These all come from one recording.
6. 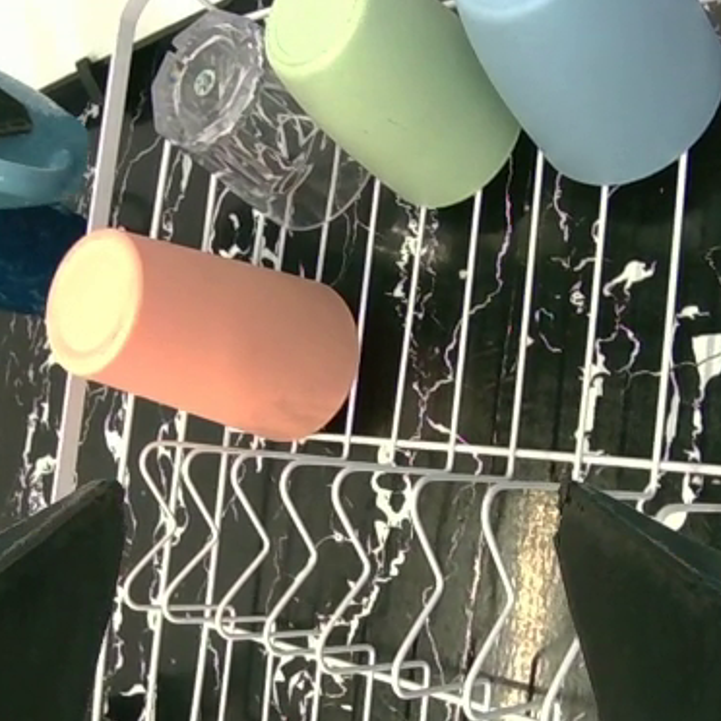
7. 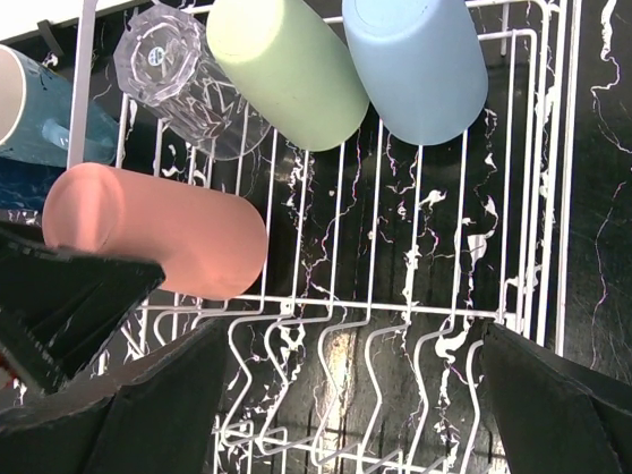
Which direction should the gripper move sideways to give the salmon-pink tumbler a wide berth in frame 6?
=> Right
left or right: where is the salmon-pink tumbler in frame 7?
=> Left
